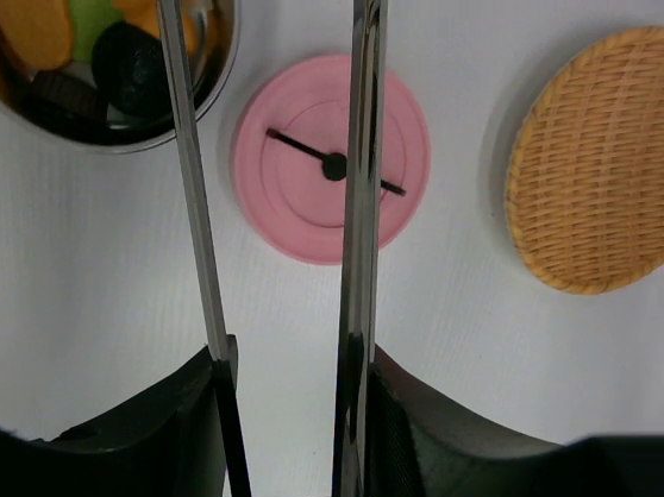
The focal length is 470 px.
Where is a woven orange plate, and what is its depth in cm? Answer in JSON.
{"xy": [586, 177], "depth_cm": 32.4}
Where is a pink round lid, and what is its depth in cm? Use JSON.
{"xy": [292, 205], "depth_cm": 27.6}
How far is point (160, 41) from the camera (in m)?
0.230
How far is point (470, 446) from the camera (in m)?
0.065
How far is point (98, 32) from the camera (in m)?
0.225
